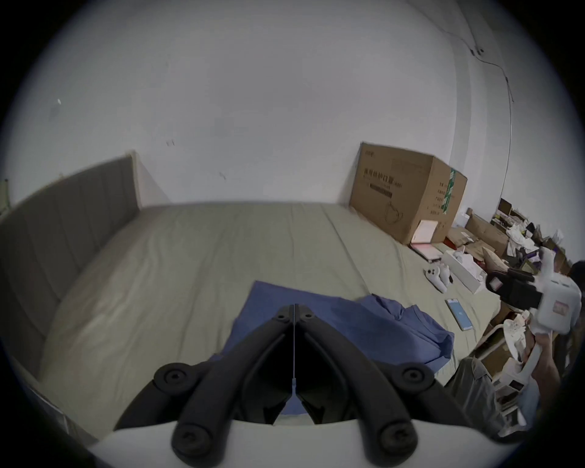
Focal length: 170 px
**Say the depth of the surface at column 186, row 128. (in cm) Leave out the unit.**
74.4

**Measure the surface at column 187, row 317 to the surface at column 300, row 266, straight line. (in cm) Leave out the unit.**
36.2

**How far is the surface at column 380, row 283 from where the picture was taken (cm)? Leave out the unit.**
51.5

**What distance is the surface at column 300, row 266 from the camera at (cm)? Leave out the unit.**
55.1

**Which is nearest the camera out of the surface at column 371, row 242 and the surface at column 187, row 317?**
surface at column 187, row 317

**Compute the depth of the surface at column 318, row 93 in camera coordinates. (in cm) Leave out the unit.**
83.7

